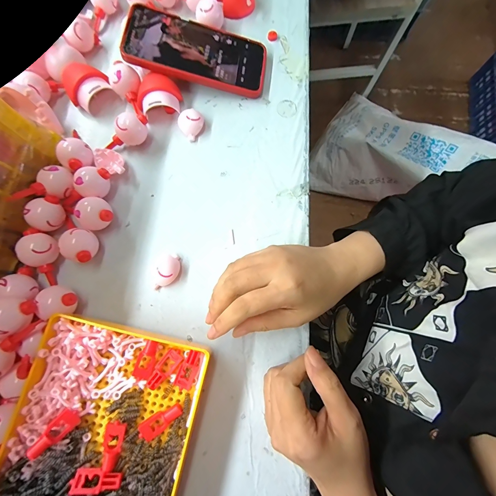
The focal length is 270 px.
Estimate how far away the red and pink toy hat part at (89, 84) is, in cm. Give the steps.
Edge pixels: (64, 67), (96, 96)
Actual size across the view: about 5.2 cm
Size in the image = sqrt((96 - 64)^2 + (96 - 67)^2) = 43 px
Distance from the camera = focal length * actual size / size in the image = 270 * 5.2 / 43 = 32.7 cm
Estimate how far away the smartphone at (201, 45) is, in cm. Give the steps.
Edge pixels: (123, 29), (264, 75)
Actual size across the view: about 18.0 cm
Size in the image = sqrt((264 - 123)^2 + (75 - 29)^2) = 148 px
Distance from the camera = focal length * actual size / size in the image = 270 * 18.0 / 148 = 32.8 cm
